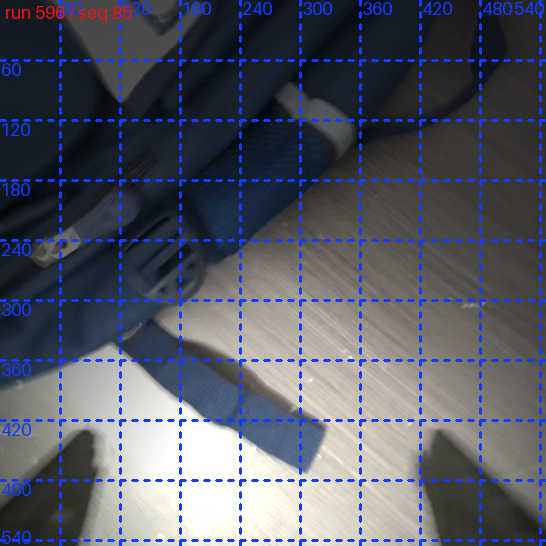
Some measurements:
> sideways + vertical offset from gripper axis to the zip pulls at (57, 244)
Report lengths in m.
left 0.080 and up 0.019
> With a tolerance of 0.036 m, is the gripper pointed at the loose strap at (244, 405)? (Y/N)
N
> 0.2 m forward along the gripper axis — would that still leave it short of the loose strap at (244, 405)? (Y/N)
N
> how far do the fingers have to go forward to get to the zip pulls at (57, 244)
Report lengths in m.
0.068
